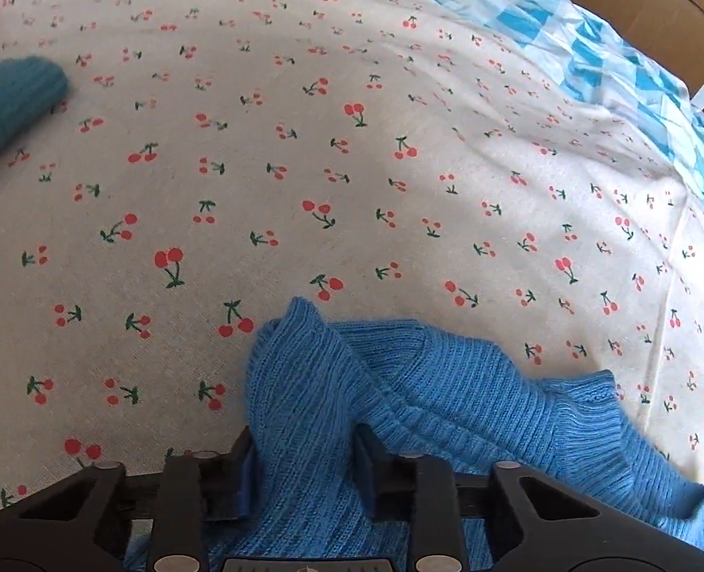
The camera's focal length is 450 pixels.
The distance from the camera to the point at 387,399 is 140 mm.
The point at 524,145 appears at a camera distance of 279 mm.
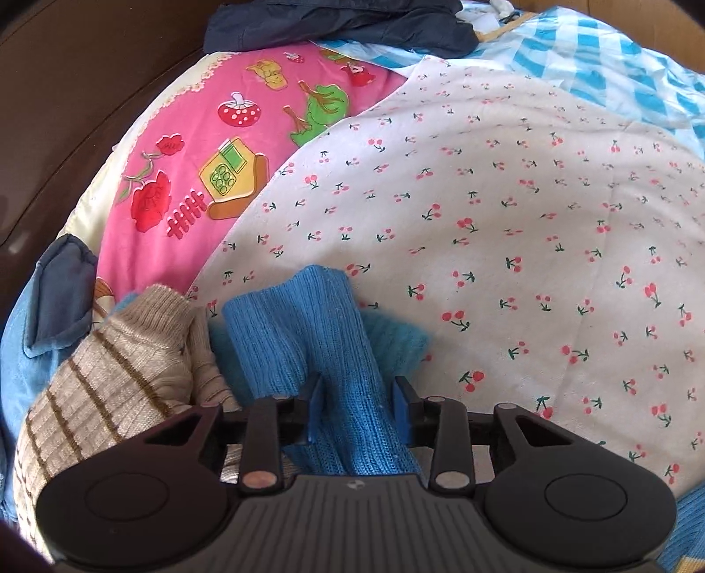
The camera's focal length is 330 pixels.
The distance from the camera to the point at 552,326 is 172 mm.
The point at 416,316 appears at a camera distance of 201 mm.
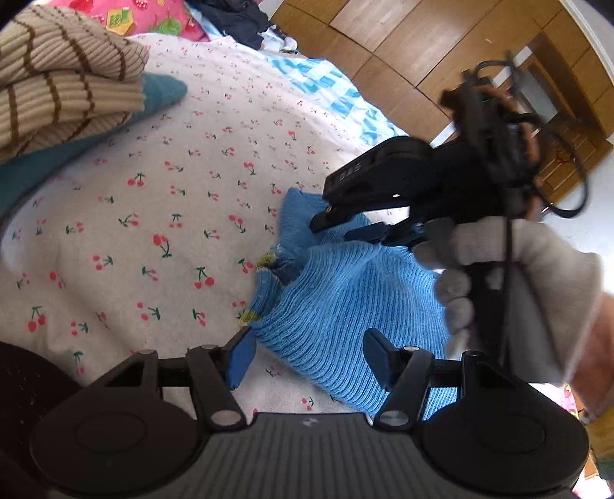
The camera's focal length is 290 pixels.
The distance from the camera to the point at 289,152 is 362 mm.
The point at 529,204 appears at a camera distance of 112 mm.
